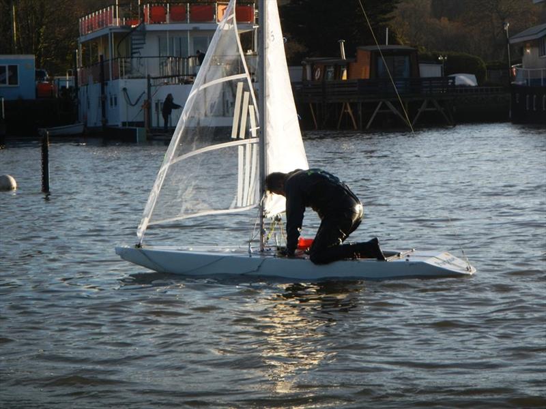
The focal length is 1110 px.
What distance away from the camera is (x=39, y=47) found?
6819 cm

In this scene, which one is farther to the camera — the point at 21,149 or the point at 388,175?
the point at 21,149

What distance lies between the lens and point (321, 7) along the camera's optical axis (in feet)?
225

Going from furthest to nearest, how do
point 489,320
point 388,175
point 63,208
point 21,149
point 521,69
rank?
point 521,69 > point 21,149 > point 388,175 > point 63,208 > point 489,320

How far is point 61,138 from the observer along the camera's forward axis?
56844 millimetres

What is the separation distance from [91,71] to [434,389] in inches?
2079

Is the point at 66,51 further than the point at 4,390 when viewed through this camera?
Yes

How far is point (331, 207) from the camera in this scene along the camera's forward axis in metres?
11.9

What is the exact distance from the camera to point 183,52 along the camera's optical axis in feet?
175

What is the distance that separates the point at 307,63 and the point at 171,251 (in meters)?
55.1

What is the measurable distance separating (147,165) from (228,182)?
21601 millimetres

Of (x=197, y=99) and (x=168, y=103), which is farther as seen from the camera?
(x=168, y=103)

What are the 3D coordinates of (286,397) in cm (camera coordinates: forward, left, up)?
(803, -10, -140)

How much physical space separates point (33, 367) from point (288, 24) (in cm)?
6330

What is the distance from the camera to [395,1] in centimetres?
6925

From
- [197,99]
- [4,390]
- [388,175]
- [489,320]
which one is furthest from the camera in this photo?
[388,175]

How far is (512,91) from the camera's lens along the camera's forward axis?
60.8m

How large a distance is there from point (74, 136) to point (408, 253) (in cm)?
4665

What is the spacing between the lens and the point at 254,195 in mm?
13016

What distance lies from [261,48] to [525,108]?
1955 inches

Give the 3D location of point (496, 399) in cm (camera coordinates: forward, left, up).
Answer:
(789, -159, -138)

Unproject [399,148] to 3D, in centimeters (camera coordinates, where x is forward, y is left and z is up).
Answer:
(4116, -470, 209)

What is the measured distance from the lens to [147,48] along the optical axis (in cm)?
5325
